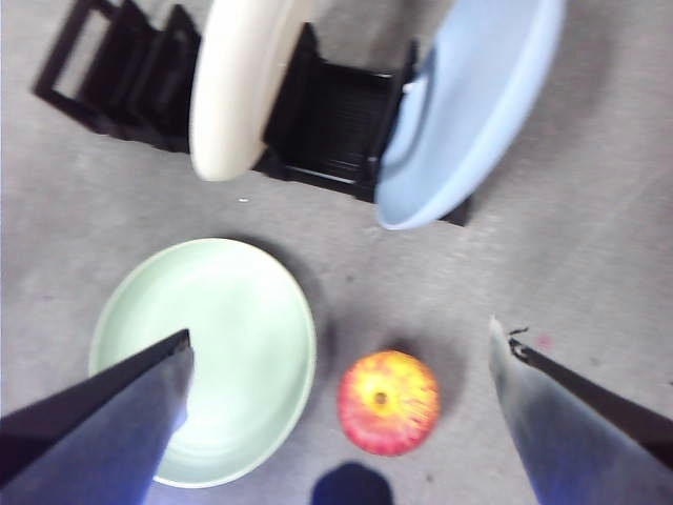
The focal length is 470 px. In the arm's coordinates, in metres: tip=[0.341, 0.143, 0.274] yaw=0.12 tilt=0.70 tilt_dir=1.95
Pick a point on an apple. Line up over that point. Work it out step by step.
Apple: pixel (388, 402)
Going straight down, the gripper lands at: (401, 375)
Error right in the image ≈ -0.009 m
Error up in the image ≈ -0.018 m
Image right, in the arm's axes = (cos(yaw), sin(yaw)) = (cos(0.12), sin(0.12)) = (0.993, 0.120)
Image up, in the arm's axes = (-sin(yaw), cos(yaw)) = (-0.120, 0.993)
Move = error right * image right + error up * image up = -0.009 * (0.993, 0.120) + (-0.018) * (-0.120, 0.993) = (-0.007, -0.019) m
Goal = tip + move = (0.341, 0.143) + (-0.007, -0.019) = (0.334, 0.124) m
Distance to move = sqrt((-0.007)^2 + (-0.019)^2) = 0.02025 m
Lined up before moving (within 0.02 m)? 0.02025 >= 0.02, so no
